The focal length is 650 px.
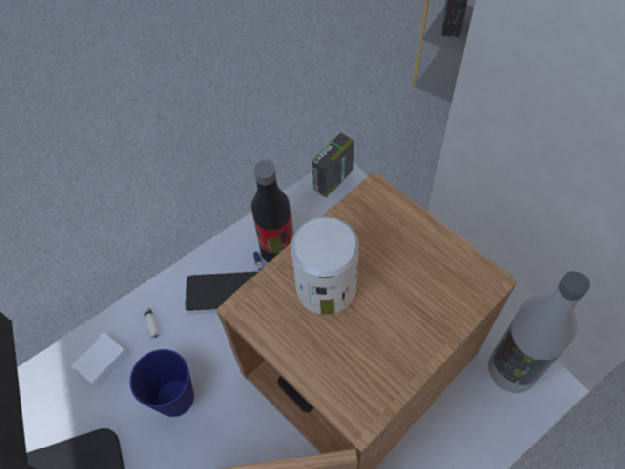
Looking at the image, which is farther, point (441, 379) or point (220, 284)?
point (220, 284)

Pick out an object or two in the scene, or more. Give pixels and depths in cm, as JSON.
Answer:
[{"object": "cup", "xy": [163, 382], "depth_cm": 98.3}, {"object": "bottle", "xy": [537, 335], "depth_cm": 80.3}, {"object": "box", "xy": [101, 360], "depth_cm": 98.9}]

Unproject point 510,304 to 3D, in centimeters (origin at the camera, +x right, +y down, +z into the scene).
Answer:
(51.7, 18.3, 168.9)

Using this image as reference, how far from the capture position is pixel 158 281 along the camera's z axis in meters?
1.082

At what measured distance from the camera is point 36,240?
2233mm

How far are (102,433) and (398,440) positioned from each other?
43.1 centimetres

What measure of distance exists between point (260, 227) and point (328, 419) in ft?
1.203

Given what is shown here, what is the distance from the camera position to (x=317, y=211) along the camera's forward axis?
3.744 feet

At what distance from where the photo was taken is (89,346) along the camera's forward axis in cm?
102.9

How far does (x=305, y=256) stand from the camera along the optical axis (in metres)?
0.691

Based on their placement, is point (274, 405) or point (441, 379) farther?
point (274, 405)

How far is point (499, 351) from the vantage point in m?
0.921

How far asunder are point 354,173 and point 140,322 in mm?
455

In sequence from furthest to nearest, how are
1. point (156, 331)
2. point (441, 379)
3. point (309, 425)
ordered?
point (156, 331) → point (309, 425) → point (441, 379)

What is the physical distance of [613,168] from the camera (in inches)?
43.87

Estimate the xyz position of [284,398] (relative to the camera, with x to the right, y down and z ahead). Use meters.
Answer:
(-0.041, 0.243, 0.965)

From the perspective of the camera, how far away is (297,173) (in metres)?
2.340

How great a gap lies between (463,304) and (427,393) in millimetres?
128
